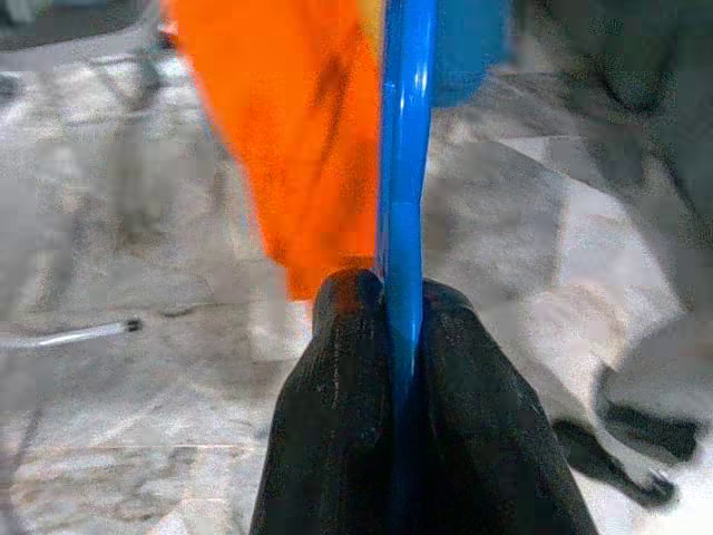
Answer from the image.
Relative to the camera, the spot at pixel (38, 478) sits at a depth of 838 mm.
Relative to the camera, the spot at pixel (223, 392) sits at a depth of 884 mm.
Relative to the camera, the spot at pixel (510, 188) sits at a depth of 1116 mm.
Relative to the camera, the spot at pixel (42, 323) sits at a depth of 1039 mm.
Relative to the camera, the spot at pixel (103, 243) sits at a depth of 1176 mm.
